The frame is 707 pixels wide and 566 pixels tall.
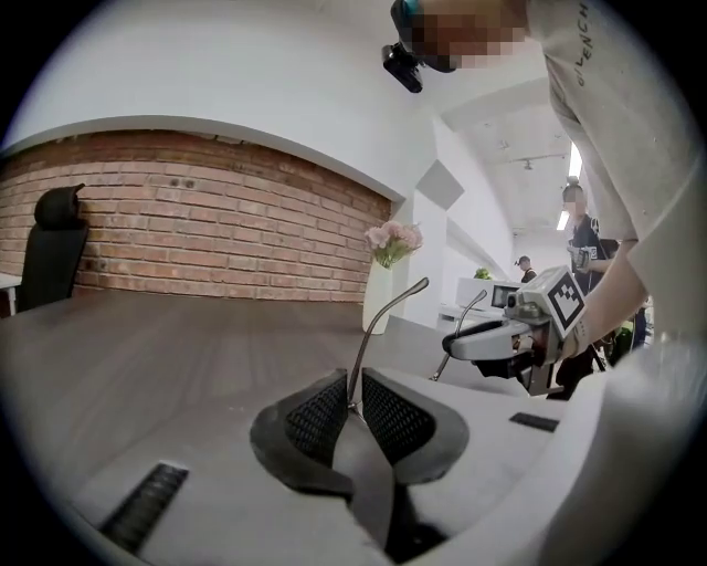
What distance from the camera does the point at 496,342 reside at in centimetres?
15.4

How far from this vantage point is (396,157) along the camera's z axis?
888mm

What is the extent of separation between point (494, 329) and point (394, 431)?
0.609 ft

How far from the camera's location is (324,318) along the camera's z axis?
53.3 cm

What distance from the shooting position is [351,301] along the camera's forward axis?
956 mm

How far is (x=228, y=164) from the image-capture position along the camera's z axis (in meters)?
0.521

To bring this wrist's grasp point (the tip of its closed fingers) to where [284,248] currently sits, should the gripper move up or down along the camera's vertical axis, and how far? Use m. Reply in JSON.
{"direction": "up", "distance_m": 0.213}

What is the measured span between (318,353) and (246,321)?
244 mm

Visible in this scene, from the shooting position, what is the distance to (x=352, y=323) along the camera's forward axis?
525 mm

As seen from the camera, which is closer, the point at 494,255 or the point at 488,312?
the point at 488,312

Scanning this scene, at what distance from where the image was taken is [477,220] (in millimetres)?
1668

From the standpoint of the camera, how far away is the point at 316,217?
0.789 metres

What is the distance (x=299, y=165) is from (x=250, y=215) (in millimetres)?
353

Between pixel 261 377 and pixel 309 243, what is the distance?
26.71 inches

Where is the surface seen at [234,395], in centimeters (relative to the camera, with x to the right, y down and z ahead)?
(-14.2, 13.2, 14.9)

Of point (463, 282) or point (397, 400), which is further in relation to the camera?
point (463, 282)

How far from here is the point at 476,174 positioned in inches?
66.70

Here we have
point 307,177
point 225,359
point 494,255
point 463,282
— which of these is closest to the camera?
point 225,359

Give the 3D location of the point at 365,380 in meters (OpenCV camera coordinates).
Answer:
(0.006, 0.065, 0.102)

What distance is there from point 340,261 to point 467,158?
213.7cm

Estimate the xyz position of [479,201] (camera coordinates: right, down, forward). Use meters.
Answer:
(1.597, -1.047, 1.721)

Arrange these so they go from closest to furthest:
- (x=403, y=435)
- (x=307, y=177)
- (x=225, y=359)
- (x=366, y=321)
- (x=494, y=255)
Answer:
(x=403, y=435), (x=225, y=359), (x=366, y=321), (x=307, y=177), (x=494, y=255)

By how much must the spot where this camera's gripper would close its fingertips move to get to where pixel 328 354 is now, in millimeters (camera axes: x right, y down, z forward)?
(-58, 81, 187)

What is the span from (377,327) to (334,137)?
0.861 meters

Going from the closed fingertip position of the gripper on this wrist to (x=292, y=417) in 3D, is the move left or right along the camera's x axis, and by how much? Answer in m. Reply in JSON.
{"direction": "left", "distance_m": 0.033}

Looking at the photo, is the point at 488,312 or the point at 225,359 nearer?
the point at 225,359

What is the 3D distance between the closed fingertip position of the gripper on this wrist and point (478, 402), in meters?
0.074
